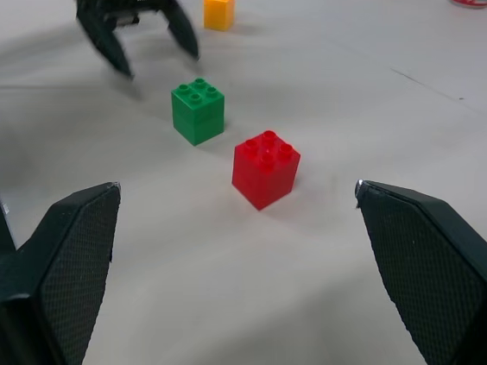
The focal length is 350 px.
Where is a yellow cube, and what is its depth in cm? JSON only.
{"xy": [219, 8], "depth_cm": 39.7}
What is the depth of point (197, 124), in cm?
25.6
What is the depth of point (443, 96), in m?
0.32
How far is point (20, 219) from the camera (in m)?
0.22
